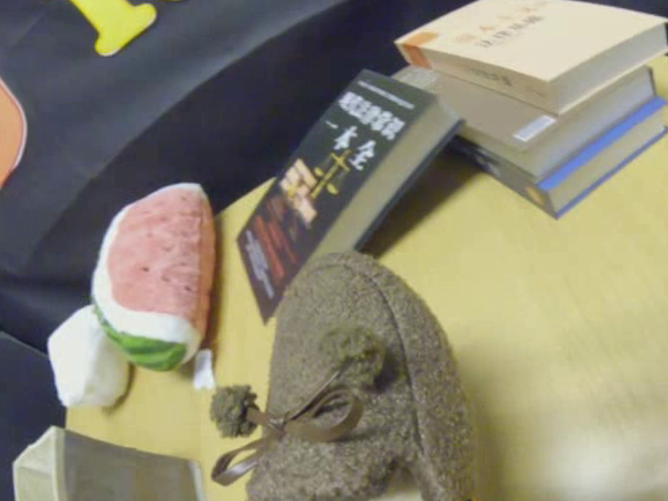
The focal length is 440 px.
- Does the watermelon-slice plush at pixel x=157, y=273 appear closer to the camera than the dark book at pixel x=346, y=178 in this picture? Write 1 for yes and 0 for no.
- 0
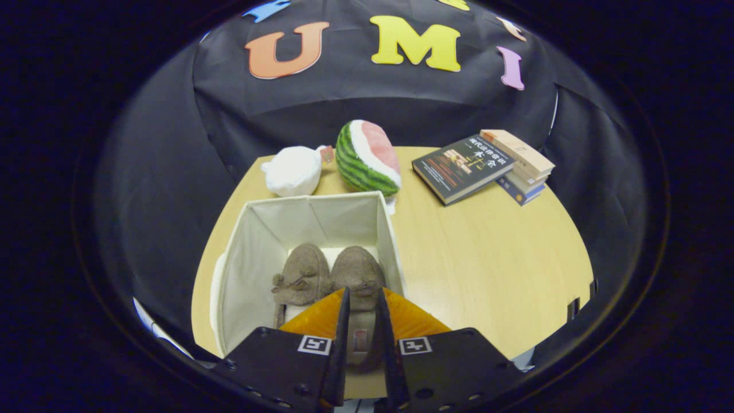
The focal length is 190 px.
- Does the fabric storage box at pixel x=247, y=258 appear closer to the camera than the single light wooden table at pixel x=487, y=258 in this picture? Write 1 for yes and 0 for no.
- 1
